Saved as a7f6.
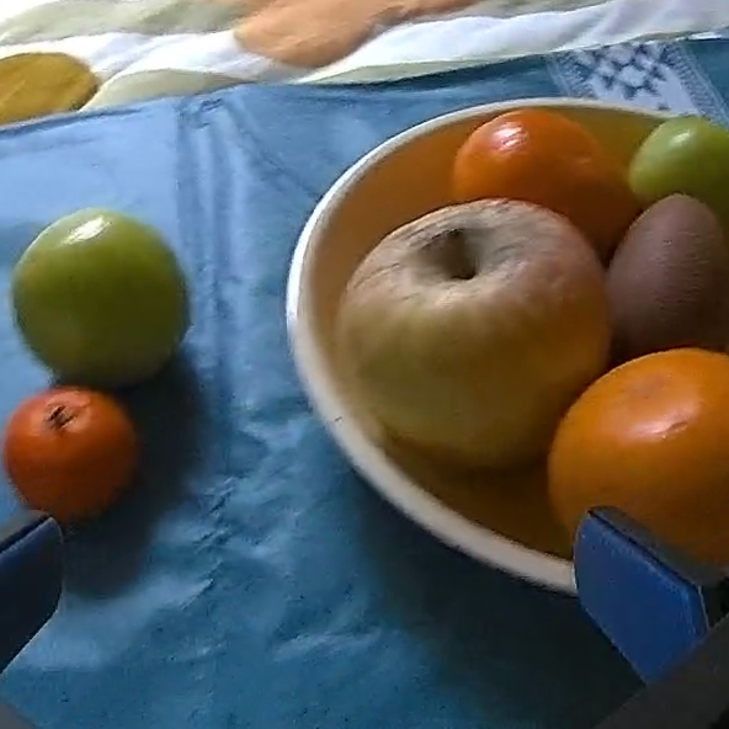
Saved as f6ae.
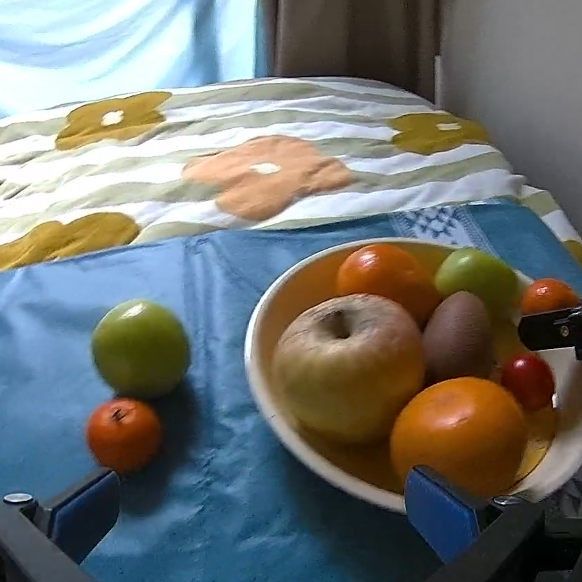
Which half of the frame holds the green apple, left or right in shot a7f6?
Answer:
left
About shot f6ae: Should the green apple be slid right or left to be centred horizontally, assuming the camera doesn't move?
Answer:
right
